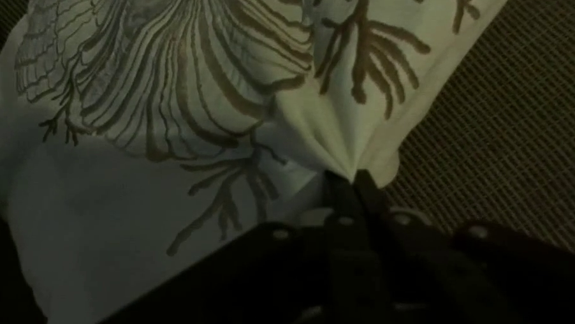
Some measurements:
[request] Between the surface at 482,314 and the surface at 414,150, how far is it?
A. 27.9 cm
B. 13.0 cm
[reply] A
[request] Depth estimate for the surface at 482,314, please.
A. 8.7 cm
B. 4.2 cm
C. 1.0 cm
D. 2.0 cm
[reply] A
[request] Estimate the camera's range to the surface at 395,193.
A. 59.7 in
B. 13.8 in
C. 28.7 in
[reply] B
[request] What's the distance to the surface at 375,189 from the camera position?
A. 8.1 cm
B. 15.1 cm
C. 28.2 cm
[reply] B
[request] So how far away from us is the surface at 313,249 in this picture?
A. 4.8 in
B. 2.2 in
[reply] A
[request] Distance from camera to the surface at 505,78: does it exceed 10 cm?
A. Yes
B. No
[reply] A
